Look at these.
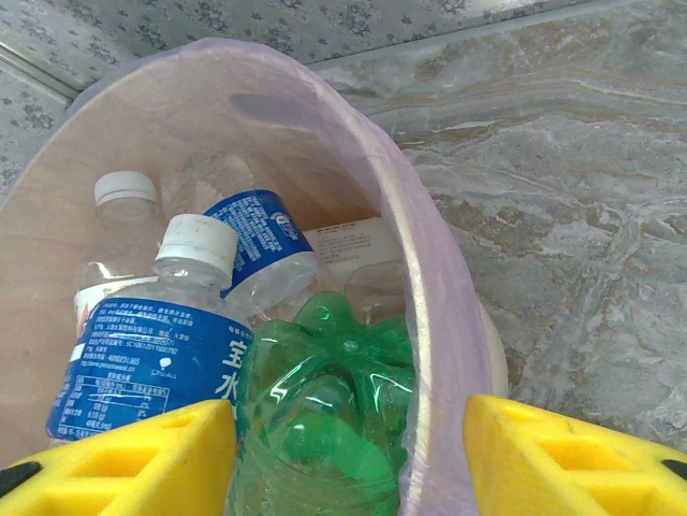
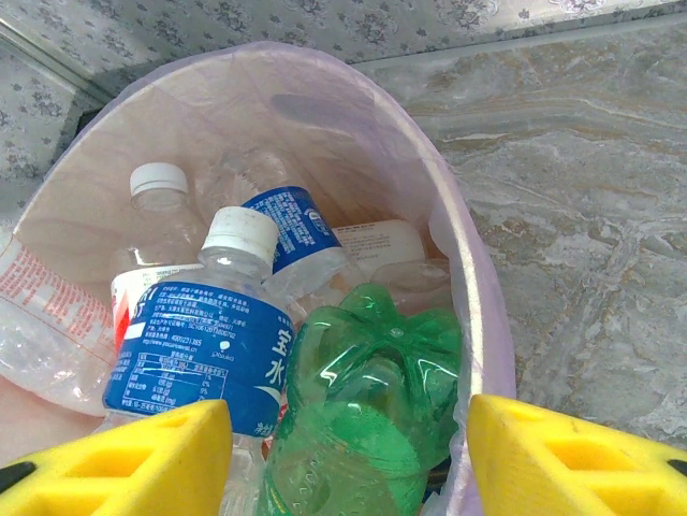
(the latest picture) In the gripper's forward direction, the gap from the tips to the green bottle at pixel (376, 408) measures 19 millimetres.
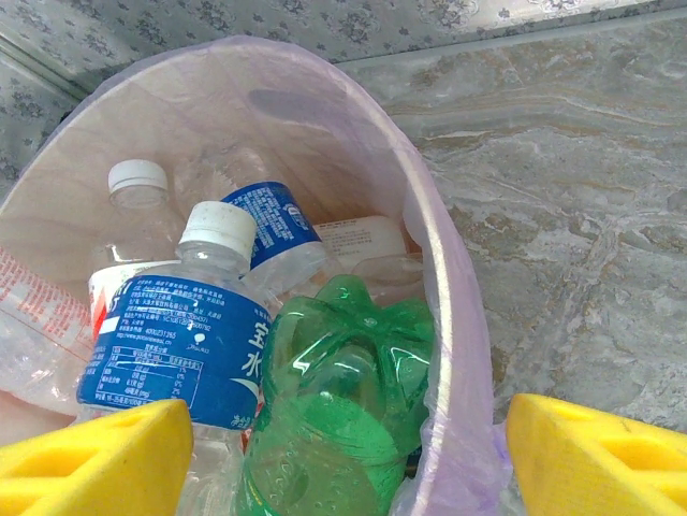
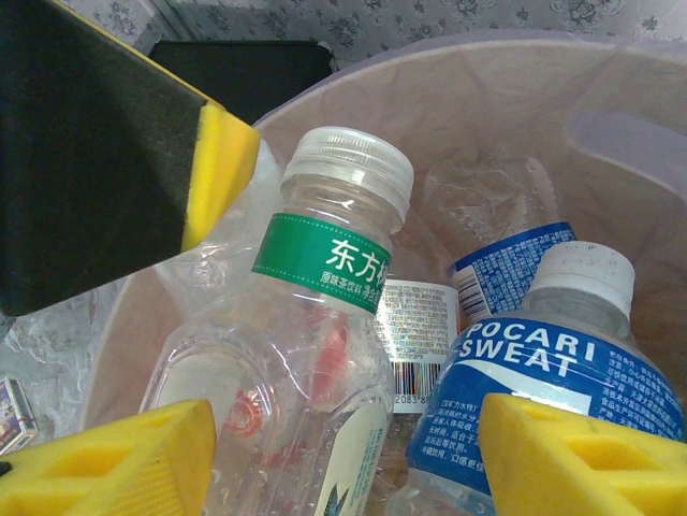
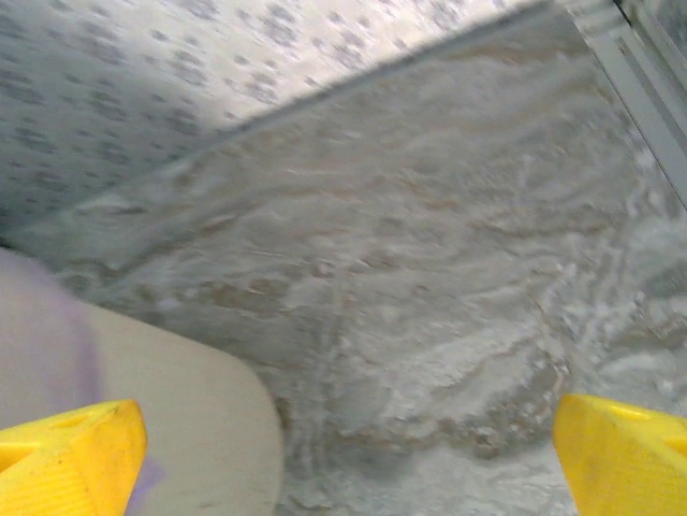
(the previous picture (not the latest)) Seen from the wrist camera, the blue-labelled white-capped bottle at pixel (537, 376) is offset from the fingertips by 46 millimetres right.
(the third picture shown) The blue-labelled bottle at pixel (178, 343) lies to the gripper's left.
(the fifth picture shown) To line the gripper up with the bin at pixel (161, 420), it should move 112 millimetres left and 125 millimetres down.
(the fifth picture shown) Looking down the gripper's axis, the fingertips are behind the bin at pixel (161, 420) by 118 millimetres.
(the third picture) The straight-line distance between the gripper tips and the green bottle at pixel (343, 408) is 27 millimetres.
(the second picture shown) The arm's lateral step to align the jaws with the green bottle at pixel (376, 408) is 8 millimetres right.
